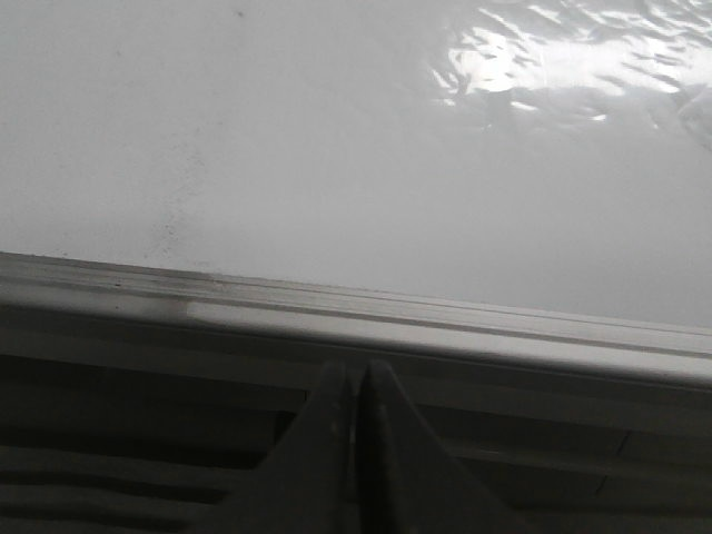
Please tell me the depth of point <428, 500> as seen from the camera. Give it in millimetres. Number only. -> 67
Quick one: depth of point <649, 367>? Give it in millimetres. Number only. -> 188
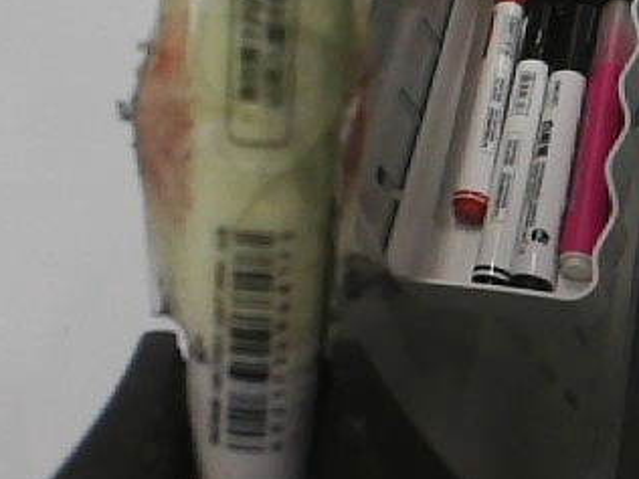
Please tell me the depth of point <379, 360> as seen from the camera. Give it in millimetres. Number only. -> 419
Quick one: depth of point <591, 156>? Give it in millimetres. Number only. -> 416
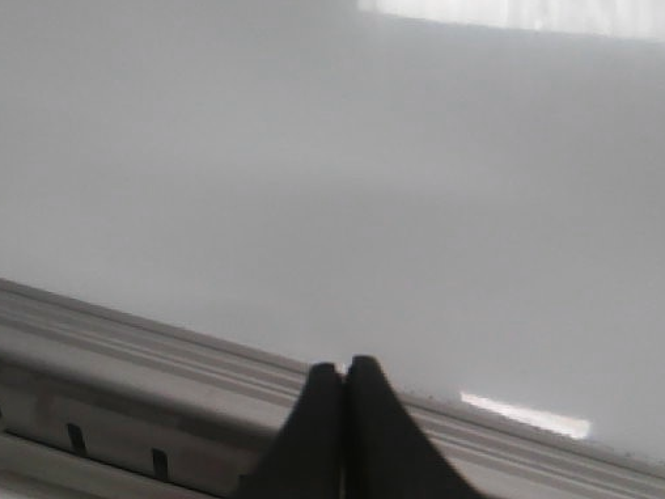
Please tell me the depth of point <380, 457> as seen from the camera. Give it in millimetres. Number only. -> 82
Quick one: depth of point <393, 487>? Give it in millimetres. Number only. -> 75
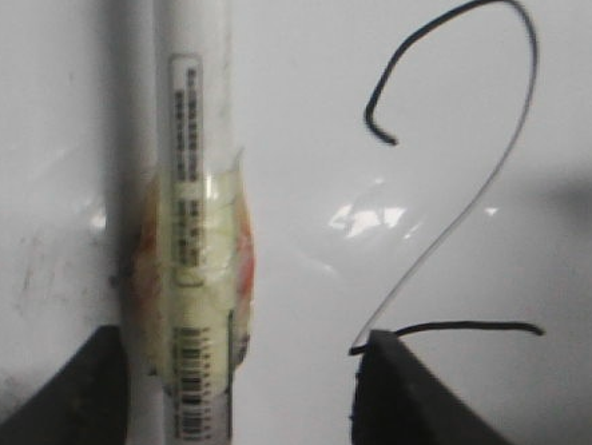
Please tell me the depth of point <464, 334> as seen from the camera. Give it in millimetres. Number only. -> 199
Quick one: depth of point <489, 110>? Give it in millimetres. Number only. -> 188
